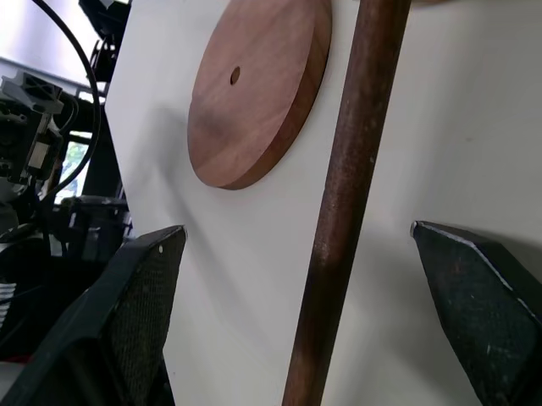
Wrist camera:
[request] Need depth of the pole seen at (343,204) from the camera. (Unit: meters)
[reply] about 0.078 meters
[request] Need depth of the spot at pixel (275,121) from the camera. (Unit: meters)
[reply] about 0.156 meters
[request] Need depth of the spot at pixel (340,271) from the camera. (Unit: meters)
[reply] about 0.080 meters
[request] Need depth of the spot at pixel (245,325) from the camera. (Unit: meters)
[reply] about 0.161 meters
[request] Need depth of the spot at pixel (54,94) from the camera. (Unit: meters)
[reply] about 0.236 meters
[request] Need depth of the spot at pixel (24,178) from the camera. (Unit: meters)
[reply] about 0.224 meters
